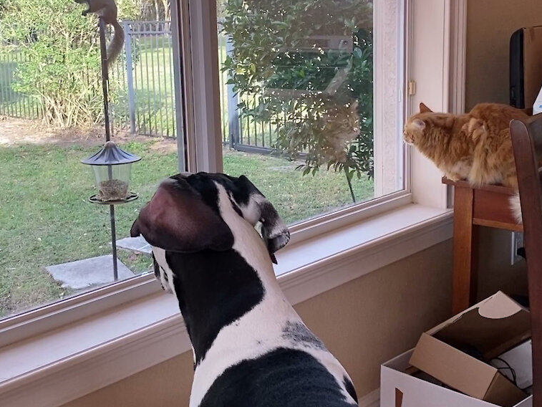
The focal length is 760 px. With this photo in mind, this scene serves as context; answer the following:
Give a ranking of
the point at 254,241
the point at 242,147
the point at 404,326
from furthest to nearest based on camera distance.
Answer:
the point at 404,326
the point at 242,147
the point at 254,241

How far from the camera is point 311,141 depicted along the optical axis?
2.16 m

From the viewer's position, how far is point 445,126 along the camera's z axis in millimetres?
2106

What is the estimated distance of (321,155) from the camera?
2.19 metres

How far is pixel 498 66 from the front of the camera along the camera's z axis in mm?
2575

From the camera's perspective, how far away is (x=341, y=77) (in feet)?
7.20

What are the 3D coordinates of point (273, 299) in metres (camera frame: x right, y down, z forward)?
(0.00, 0.15, 1.21)

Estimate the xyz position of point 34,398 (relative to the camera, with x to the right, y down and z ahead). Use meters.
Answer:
(-0.42, 0.34, 1.38)

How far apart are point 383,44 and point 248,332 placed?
139 cm

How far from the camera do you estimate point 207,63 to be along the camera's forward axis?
175cm

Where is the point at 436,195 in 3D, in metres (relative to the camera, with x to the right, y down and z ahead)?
(0.53, -0.03, 2.41)

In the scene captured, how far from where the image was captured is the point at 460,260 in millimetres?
2259

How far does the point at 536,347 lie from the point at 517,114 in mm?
684

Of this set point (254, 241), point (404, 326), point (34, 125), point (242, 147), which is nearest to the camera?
point (254, 241)

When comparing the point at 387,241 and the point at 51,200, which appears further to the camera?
the point at 387,241

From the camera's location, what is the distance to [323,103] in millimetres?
2165

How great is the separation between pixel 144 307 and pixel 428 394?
0.76 m

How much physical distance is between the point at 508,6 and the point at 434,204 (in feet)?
2.49

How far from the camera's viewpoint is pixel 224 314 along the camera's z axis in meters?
1.18

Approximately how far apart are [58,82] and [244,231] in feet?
1.88

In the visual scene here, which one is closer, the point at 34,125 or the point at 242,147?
the point at 34,125

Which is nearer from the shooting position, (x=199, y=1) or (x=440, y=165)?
(x=199, y=1)

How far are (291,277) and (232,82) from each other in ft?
1.64
